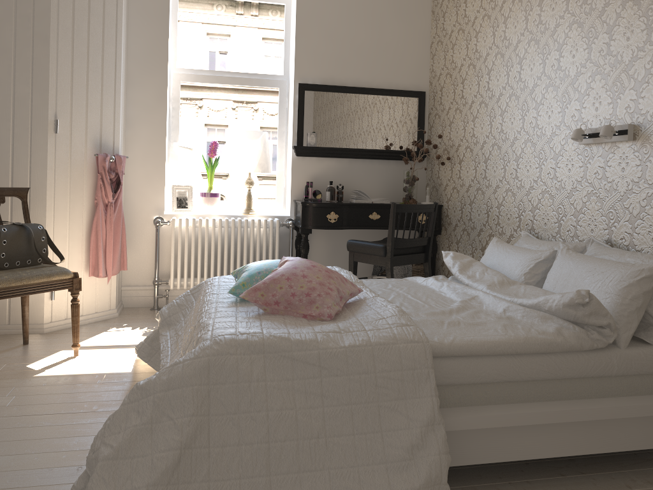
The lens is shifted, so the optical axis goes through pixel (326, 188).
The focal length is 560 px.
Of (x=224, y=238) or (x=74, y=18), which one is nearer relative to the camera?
(x=74, y=18)

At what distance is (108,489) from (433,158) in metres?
3.56

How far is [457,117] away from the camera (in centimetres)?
410

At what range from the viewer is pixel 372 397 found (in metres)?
1.64

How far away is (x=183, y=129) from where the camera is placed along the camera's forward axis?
4.47 meters

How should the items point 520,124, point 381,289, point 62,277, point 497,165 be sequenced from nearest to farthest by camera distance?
point 381,289 < point 62,277 < point 520,124 < point 497,165

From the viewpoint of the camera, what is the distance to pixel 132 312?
402 cm

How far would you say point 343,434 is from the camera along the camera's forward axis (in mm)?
1601

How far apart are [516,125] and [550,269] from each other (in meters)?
1.14

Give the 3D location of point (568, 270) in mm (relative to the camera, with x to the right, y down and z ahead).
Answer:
(997, 337, 2317)

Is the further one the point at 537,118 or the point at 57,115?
the point at 57,115

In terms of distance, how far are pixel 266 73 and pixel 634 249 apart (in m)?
3.12

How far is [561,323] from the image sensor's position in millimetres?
1987

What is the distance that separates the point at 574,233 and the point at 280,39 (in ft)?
9.38

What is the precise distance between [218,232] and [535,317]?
261 cm

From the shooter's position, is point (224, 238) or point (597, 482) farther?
point (224, 238)

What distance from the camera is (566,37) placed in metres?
2.89

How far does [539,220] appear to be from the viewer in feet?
10.1

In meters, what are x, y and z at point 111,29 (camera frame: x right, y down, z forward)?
(-1.44, -1.06, 3.78)

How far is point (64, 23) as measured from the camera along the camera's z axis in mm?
3490

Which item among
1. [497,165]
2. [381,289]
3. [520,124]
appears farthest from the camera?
[497,165]

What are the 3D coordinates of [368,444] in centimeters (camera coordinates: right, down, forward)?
(12, 73, 160)

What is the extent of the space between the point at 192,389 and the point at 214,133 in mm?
3172
